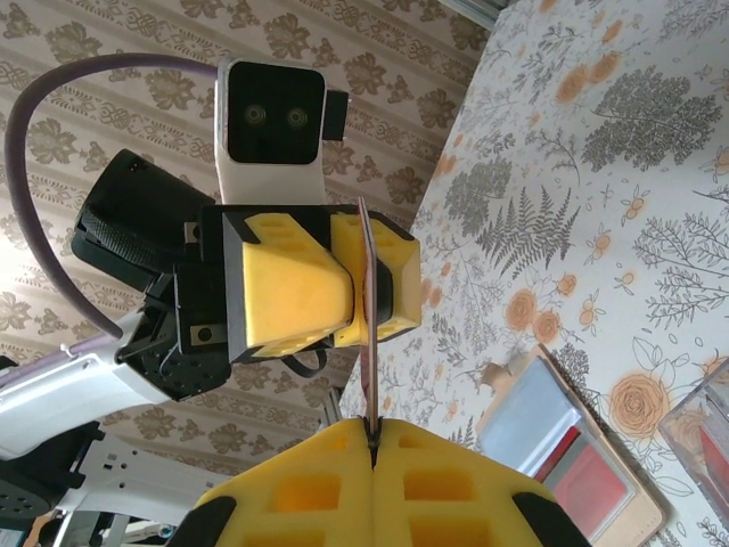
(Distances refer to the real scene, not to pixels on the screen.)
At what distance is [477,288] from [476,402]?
0.419 ft

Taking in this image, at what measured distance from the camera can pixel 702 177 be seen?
0.944ft

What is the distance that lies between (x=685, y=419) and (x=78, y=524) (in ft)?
1.668

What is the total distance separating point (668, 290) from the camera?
0.285 metres

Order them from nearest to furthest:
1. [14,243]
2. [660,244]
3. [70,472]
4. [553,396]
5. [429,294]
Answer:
[660,244] → [553,396] → [70,472] → [429,294] → [14,243]

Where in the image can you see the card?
[368, 329]

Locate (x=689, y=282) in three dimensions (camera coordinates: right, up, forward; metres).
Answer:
(0.200, -0.006, 0.273)

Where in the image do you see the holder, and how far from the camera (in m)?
[559,443], 0.313 m

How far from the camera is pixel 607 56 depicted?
16.27 inches

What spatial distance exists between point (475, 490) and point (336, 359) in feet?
2.621

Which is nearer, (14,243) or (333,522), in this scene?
(333,522)

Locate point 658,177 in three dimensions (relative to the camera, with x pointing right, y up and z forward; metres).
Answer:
(0.211, 0.069, 0.318)

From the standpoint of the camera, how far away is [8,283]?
698 millimetres

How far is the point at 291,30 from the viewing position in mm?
692

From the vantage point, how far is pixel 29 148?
65.8cm

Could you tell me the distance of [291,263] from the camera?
0.133 m

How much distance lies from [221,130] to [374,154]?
60.6 centimetres

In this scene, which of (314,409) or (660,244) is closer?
(660,244)

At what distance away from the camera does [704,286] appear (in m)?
0.264
